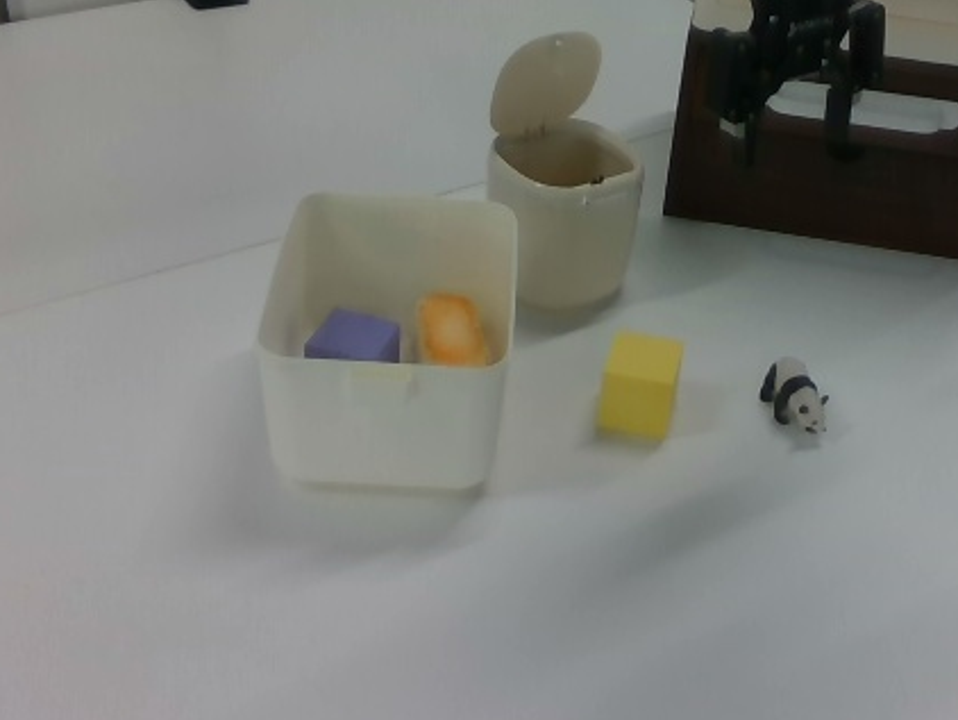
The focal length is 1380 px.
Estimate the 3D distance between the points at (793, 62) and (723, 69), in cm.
5.3
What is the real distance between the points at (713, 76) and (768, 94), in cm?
4.2
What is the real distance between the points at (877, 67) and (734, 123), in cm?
12.6
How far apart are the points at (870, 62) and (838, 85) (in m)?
0.029
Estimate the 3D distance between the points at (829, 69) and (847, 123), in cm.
4.7
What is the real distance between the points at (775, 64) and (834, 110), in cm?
9.1
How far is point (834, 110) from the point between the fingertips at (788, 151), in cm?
4.9
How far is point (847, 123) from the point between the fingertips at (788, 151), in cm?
5.0
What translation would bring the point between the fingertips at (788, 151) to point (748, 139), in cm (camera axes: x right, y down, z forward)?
-3.5, -0.4, -4.2
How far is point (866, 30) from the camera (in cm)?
100.6
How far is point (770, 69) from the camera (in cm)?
97.9
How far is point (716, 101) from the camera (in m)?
0.974
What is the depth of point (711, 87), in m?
0.976
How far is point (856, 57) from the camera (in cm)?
103.9
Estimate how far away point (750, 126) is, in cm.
98.6
